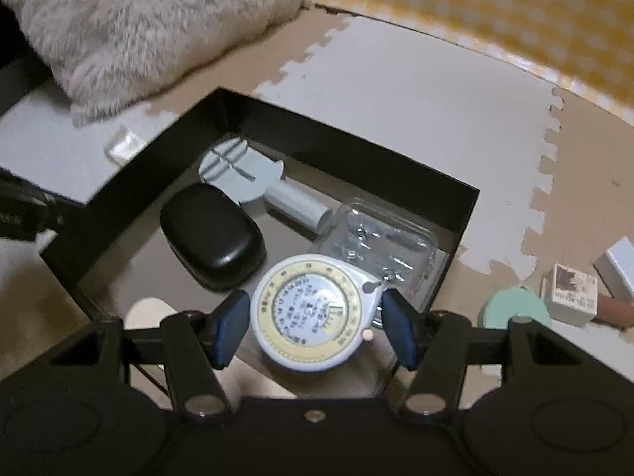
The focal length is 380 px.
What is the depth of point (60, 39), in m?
0.282
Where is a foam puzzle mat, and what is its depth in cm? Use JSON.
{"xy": [412, 90], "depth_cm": 36.6}
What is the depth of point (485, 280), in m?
0.237
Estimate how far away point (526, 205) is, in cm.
27.4
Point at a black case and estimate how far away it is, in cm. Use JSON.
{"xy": [212, 242], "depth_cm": 22.3}
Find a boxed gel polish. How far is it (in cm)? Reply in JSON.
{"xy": [574, 293], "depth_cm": 20.2}
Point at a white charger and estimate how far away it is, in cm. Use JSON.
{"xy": [627, 265], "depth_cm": 20.9}
